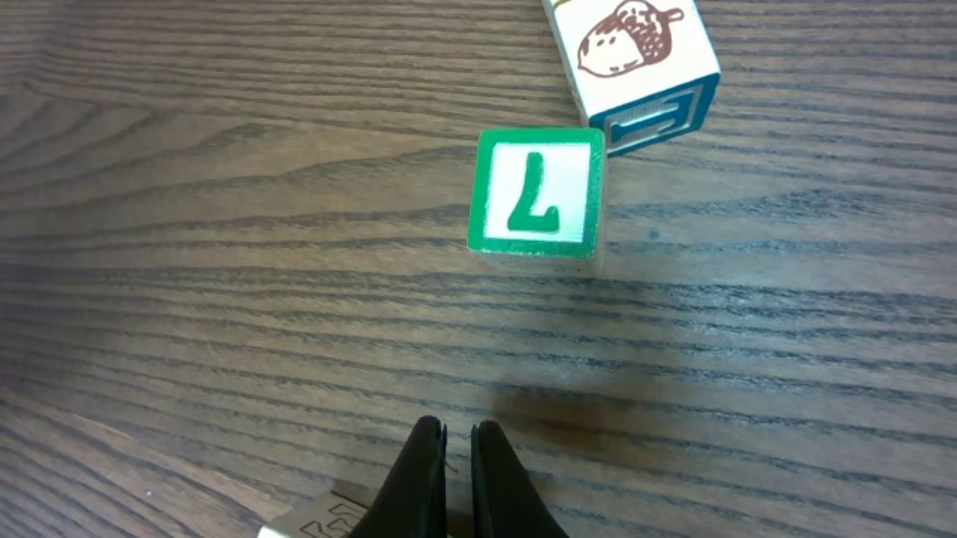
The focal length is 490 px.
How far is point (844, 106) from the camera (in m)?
0.12
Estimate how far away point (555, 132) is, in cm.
11.1
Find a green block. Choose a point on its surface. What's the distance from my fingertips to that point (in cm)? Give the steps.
Where the fingertips would meet: pixel (473, 444), depth ≈ 9.5 cm
Green block: pixel (540, 165), depth ≈ 11.0 cm
Forward = object depth - fingertip depth = 11.0 - 9.5 = 1.5 cm
Right of the fingertips ≈ 1.5 cm
Down from the fingertips ≈ -5.8 cm
Distance = √(forward² + right² + down²) = √(1.5² + 1.5² + (-5.8)²) = 6.2 cm
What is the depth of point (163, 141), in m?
0.19
